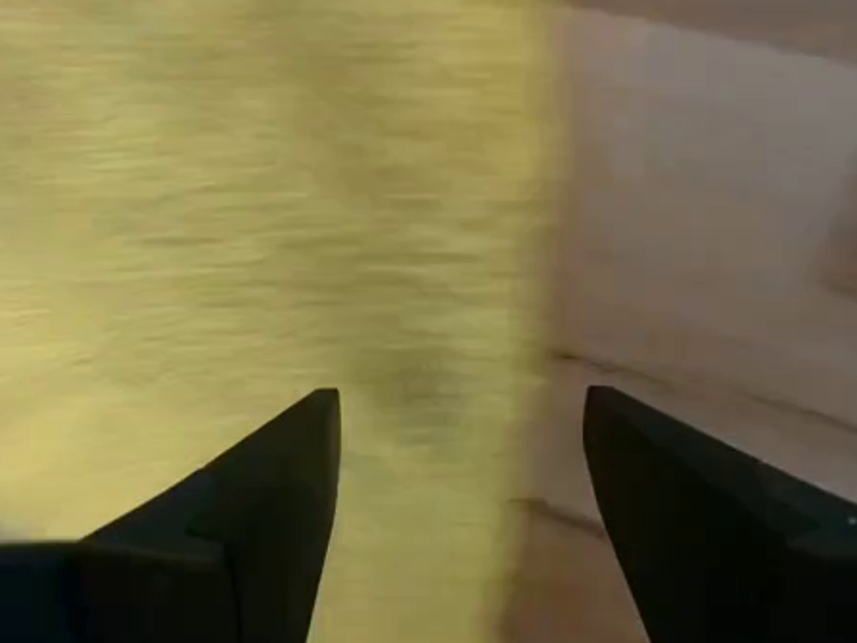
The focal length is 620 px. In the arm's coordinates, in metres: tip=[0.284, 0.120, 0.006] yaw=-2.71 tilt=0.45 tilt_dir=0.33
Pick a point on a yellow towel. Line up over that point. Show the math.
Yellow towel: at (209, 148)
Spot straight below the gripper: (499, 377)
Offset right in the picture ≈ -0.068 m
Offset up in the picture ≈ 0.042 m
Picture right, in the arm's axes = (cos(yaw), sin(yaw)) = (cos(-2.71), sin(-2.71)) = (-0.908, -0.418)
Picture up, in the arm's axes = (-sin(yaw), cos(yaw)) = (0.418, -0.908)
Move = offset right × picture right + offset up × picture up = -0.068 × (-0.908, -0.418) + 0.042 × (0.418, -0.908) = (0.079, -0.010) m
Goal = tip + move = (0.284, 0.120) + (0.079, -0.010) = (0.363, 0.110) m
Length of the move = √(0.079² + (-0.010)²) = 0.080 m
Lined up before moving (within 0.02 m)? 0.080 ≥ 0.02, so no
